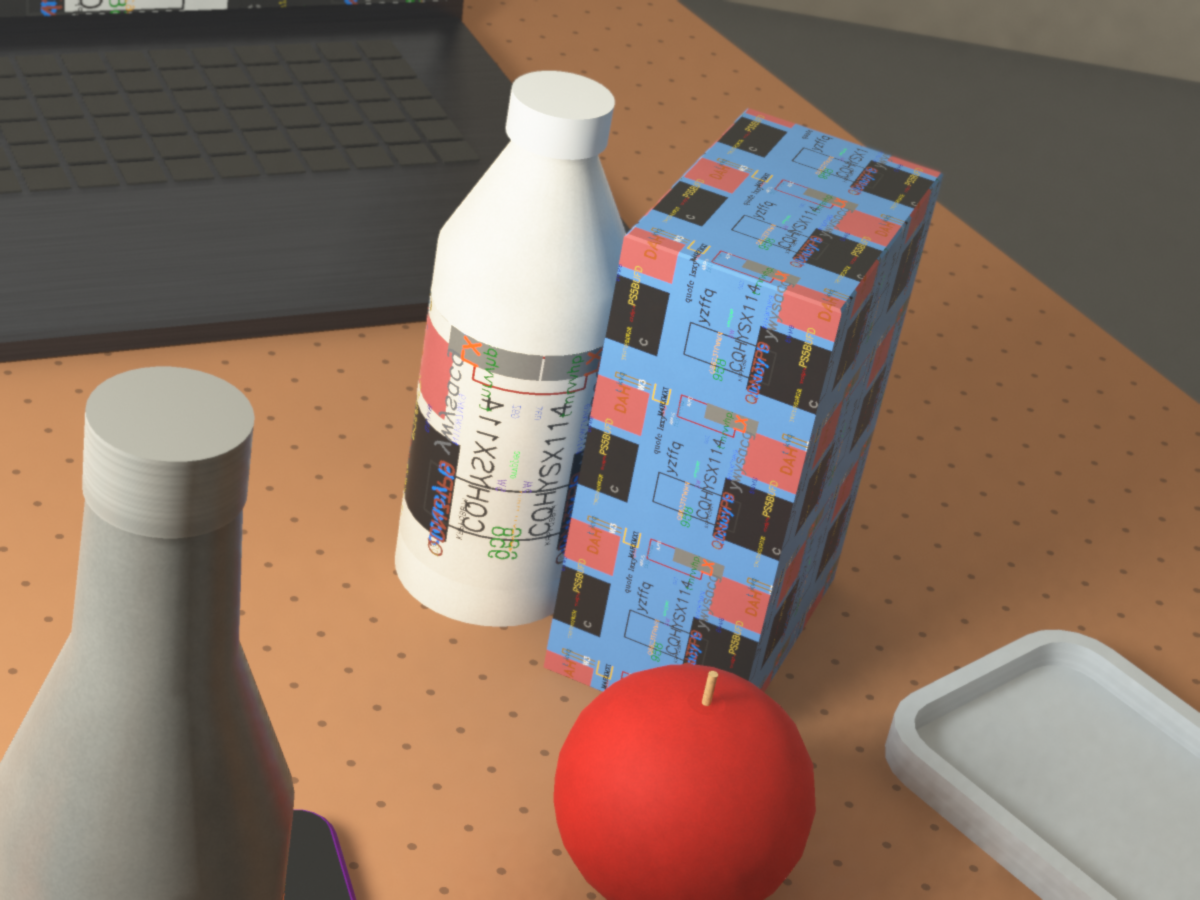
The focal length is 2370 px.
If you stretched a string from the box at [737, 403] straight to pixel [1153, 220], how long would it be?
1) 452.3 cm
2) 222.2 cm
2

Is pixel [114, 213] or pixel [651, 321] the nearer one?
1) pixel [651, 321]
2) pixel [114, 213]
1

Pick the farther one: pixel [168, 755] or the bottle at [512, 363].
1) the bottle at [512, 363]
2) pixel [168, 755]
1

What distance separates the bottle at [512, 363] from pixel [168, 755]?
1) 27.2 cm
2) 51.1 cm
1

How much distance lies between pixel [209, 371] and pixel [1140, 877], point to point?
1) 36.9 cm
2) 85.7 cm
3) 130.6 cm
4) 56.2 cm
1

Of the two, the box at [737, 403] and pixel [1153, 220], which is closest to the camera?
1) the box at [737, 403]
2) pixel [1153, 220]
1

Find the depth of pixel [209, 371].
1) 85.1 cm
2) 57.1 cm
1

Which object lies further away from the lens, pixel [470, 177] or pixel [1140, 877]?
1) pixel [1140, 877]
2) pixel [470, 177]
2

